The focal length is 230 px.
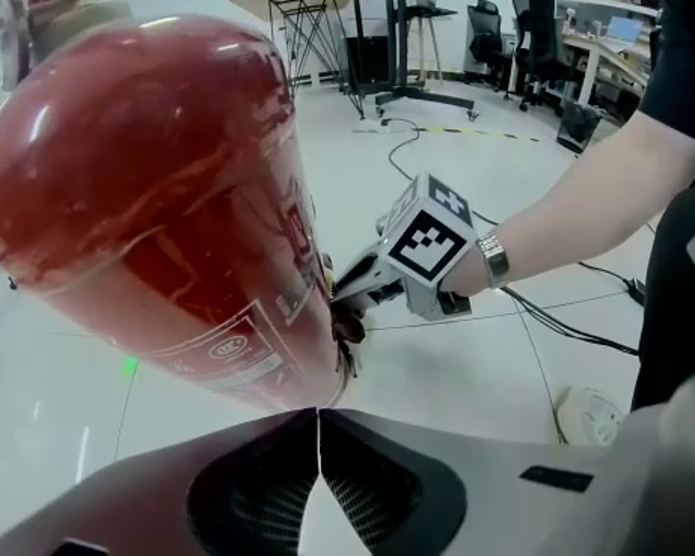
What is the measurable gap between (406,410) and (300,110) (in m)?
1.829

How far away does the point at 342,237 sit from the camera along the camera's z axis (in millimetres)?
561

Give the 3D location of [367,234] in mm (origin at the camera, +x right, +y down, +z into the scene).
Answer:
(49, -109, 562)

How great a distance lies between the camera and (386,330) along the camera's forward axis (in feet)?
1.331

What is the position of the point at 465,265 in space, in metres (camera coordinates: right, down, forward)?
(0.118, -0.013, 0.219)

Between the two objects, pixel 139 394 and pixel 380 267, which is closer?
pixel 380 267

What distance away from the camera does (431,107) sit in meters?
1.276

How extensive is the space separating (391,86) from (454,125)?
614 mm

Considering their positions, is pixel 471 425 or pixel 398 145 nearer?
pixel 471 425

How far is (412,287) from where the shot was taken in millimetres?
229

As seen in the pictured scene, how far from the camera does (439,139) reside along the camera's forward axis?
0.921 m

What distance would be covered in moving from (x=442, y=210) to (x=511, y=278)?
110 millimetres

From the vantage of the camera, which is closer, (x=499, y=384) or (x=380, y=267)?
(x=380, y=267)

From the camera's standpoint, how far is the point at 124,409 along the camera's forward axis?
0.291 meters

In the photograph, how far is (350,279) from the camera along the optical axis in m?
0.314

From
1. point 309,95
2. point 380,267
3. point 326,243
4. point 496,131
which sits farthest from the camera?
point 309,95

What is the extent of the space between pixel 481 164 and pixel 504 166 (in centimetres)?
10.6

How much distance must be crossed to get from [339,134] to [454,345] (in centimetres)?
104.4

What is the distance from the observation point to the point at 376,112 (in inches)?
45.89

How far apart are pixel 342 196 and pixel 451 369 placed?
1.775 feet

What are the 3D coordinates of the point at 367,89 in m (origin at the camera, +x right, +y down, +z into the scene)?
(0.185, -1.410, 1.440)

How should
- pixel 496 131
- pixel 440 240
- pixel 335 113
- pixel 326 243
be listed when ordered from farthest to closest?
pixel 335 113 → pixel 496 131 → pixel 326 243 → pixel 440 240

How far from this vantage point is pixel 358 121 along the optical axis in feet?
3.670
